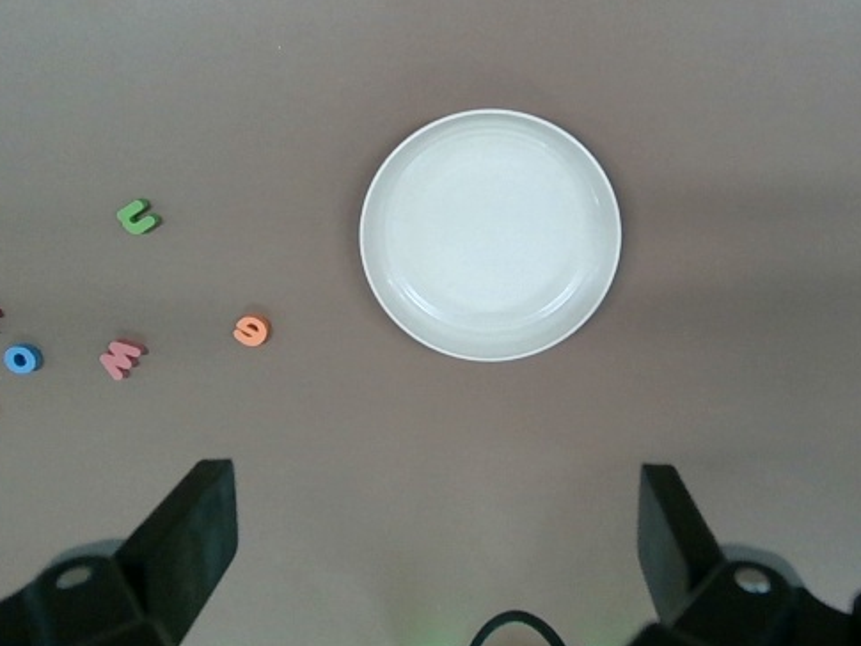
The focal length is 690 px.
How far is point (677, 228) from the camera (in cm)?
54.6
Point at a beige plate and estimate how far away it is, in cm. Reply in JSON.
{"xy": [489, 236], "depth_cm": 54.3}
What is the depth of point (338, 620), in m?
0.642
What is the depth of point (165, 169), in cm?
53.2
